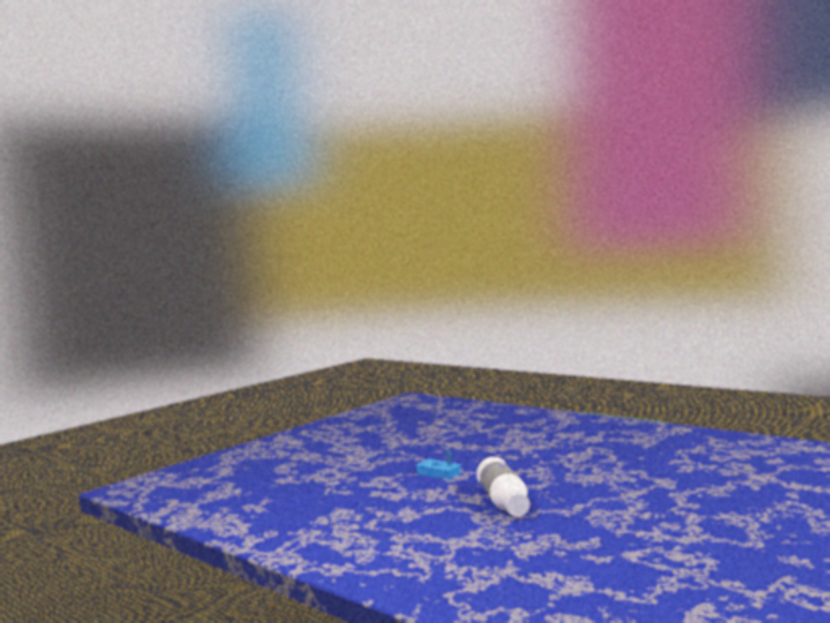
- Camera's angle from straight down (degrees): 84°
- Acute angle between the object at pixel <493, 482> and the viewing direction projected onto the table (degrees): 8°
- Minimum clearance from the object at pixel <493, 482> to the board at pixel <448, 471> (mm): 68 millimeters
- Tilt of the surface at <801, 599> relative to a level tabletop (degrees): 0°
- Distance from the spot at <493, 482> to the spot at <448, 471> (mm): 147 millimeters
